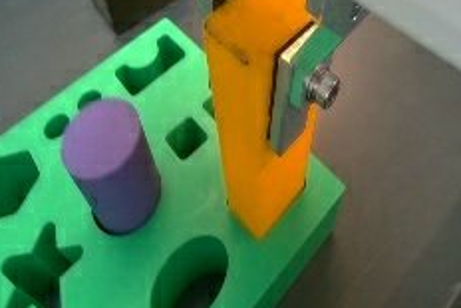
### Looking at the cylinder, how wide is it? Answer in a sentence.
The width across the cylinder works out to 47 millimeters.

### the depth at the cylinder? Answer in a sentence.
The cylinder lies at roughly 187 millimeters from the camera.

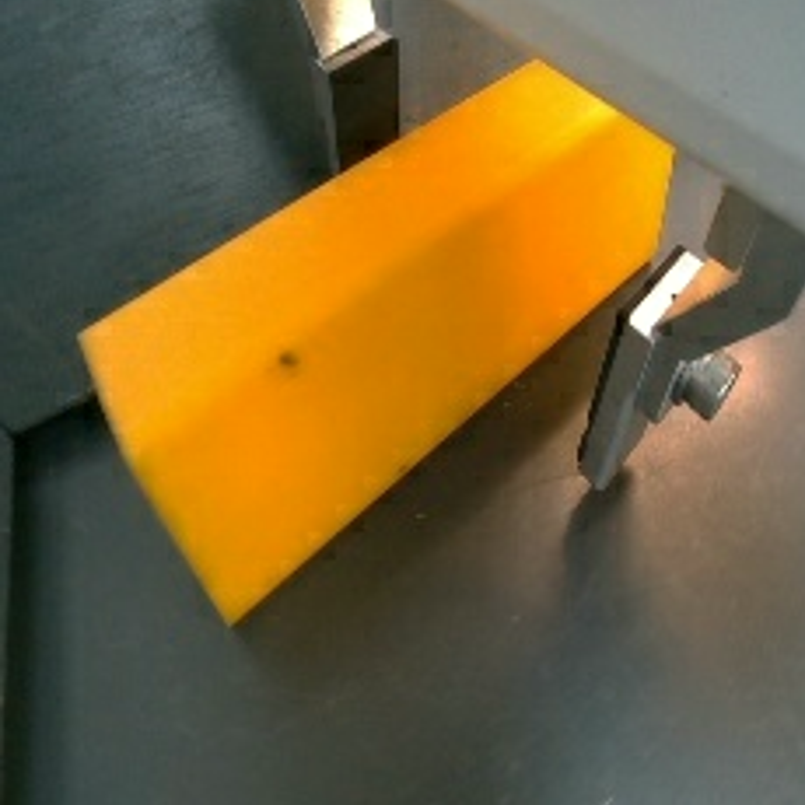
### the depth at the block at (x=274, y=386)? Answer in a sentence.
The block at (x=274, y=386) lies at roughly 102 millimeters from the camera.

